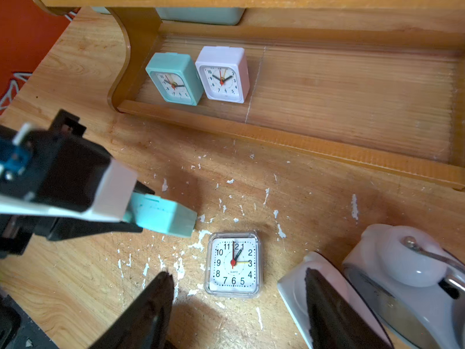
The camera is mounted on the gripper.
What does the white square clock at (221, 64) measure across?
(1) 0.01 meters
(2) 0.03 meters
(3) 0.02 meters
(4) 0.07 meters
4
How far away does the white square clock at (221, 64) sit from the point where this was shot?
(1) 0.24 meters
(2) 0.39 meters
1
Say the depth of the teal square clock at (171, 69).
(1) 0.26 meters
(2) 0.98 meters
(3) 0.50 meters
1
